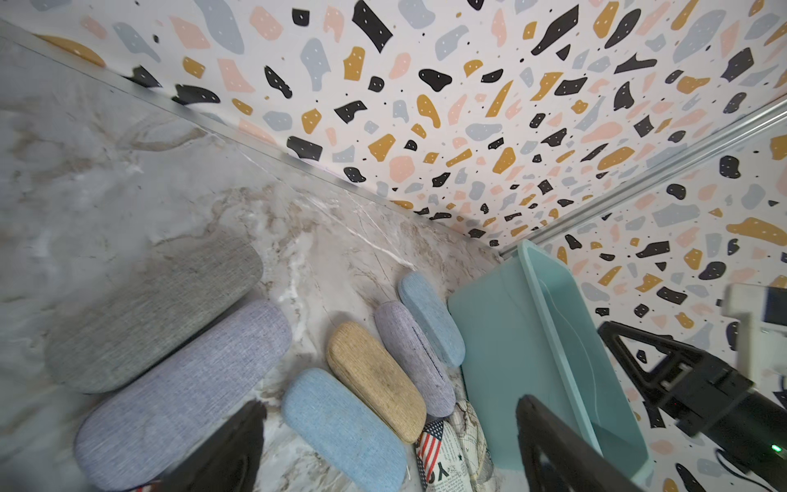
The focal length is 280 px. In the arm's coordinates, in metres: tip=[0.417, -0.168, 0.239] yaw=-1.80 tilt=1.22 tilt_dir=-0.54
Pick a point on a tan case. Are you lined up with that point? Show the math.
Tan case: pixel (365, 366)
Where the gripper would land if it went straight down: (221, 451)
Error right in the image ≈ 0.119 m
Error up in the image ≈ 0.078 m
Image right, in the arm's axes = (cos(yaw), sin(yaw)) = (cos(-1.80), sin(-1.80)) = (-0.227, -0.974)
Image up, in the arm's axes = (-sin(yaw), cos(yaw)) = (0.974, -0.227)
Move = error right · image right + error up · image up = 0.119 · (-0.227, -0.974) + 0.078 · (0.974, -0.227) = (0.049, -0.134) m
Target = tip + move = (0.417, -0.168) + (0.049, -0.134) = (0.466, -0.302) m
Distance to move = √(0.049² + (-0.134)²) = 0.143 m
Lined up (within 0.02 m)? 0.143 ≥ 0.02, so no
